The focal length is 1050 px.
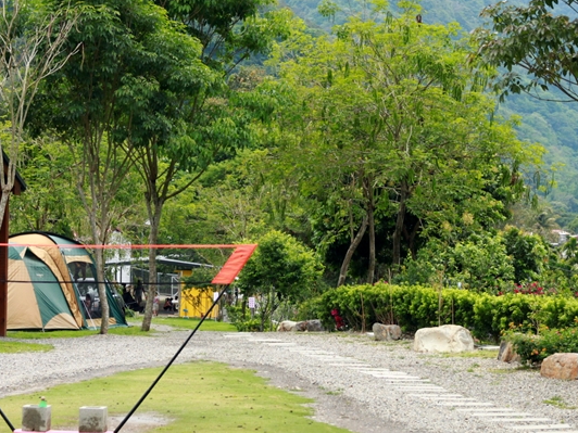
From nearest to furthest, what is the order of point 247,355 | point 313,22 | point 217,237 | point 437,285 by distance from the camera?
point 247,355 < point 437,285 < point 217,237 < point 313,22

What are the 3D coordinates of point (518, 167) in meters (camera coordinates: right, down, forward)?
(5.60, -1.19, 25.76)

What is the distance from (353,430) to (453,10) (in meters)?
60.8

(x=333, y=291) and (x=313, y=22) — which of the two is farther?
(x=313, y=22)

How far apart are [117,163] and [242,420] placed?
54.8ft

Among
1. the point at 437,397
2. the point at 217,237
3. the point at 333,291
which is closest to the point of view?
the point at 437,397

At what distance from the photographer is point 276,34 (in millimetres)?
24983

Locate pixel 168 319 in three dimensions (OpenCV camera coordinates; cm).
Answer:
(-382, 329, 3355)

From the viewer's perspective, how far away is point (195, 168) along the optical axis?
973 inches

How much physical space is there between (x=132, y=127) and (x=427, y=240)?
955cm

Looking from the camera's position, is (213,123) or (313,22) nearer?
(213,123)

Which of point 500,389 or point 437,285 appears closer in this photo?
point 500,389

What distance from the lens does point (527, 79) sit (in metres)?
14.4

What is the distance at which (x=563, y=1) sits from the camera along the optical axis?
561 inches

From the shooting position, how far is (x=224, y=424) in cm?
1014

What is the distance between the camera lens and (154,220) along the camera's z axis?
2434 cm

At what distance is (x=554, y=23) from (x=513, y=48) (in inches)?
23.7

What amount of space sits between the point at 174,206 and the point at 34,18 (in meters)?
17.2

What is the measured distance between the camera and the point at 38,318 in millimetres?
23096

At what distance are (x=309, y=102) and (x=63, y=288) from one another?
8.02 meters

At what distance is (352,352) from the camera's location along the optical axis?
19392mm

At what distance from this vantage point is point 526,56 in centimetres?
1387

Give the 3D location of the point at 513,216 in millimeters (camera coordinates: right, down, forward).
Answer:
(7640, -1, 35996)
